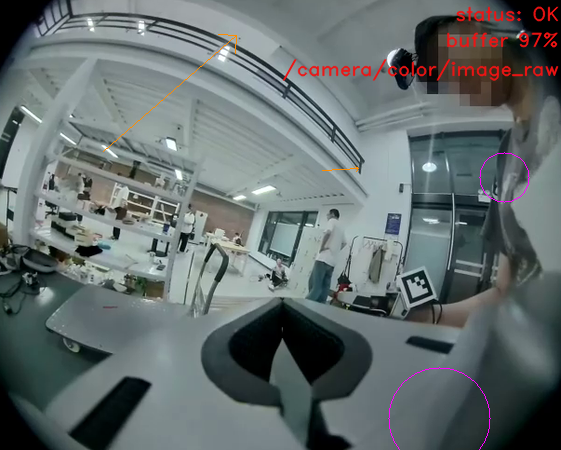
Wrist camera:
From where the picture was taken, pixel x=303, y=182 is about 3.49 meters away.
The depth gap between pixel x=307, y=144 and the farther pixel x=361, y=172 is 1.37 meters.
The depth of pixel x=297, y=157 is 2.42 meters.
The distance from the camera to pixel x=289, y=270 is 4.48 meters.
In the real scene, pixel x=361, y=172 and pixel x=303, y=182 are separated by 1.57 meters, point to point.
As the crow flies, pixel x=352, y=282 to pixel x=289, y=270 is 2.23 meters.
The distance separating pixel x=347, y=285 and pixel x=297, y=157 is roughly 2.68 meters.
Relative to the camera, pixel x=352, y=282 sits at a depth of 2.62 meters.
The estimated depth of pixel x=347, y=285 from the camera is 2.57 meters.
